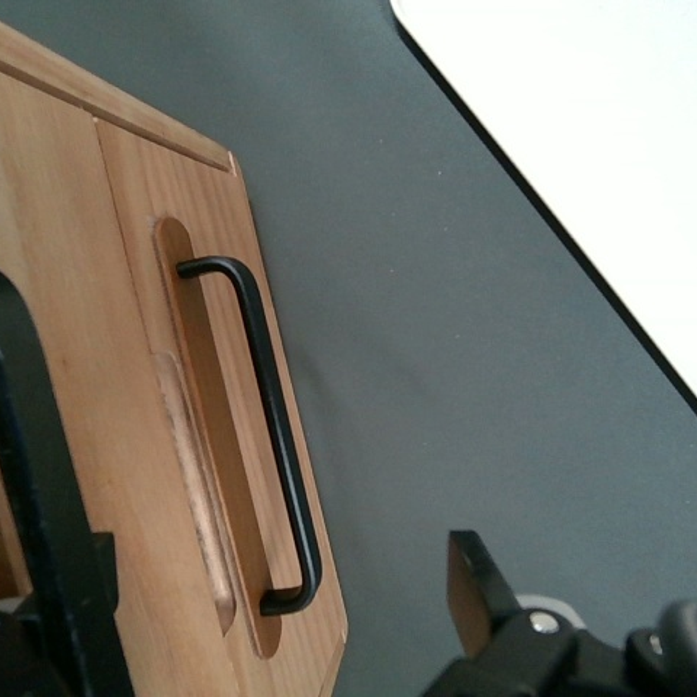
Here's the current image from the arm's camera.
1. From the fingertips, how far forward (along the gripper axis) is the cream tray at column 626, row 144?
0.182 meters
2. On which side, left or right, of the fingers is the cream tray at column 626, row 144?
right
